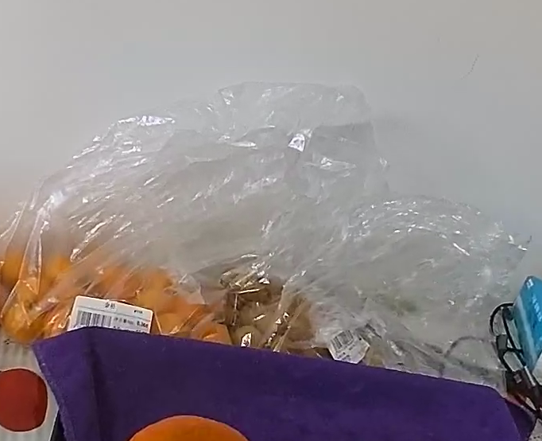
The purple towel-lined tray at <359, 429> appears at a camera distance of 0.322 meters.
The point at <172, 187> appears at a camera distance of 0.354 meters.
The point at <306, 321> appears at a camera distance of 0.355 meters.
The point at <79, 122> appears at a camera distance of 0.349 meters.
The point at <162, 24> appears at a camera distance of 0.338 meters.
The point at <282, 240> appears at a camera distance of 0.396 meters.
